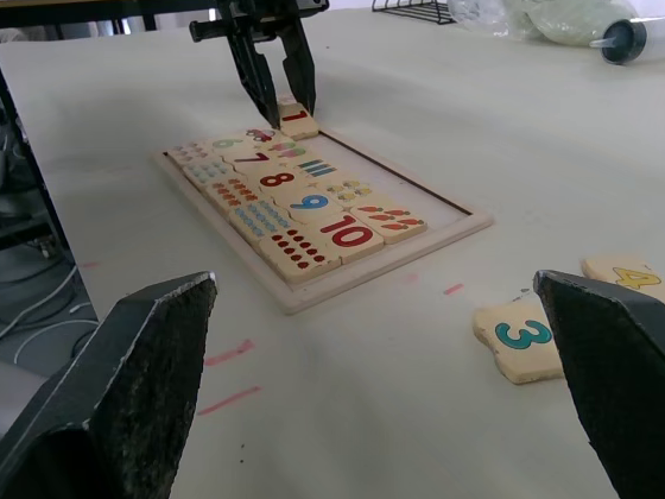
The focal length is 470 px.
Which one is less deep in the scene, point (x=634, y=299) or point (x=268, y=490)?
point (x=634, y=299)

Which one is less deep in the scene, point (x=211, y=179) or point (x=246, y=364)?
point (x=246, y=364)

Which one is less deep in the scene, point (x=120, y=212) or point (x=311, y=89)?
point (x=120, y=212)

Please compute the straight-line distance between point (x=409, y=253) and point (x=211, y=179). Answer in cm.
about 13.7 cm

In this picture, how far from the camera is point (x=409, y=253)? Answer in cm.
about 22.7 cm

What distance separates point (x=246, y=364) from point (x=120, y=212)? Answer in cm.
about 14.7 cm

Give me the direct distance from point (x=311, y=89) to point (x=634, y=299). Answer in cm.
about 33.6 cm

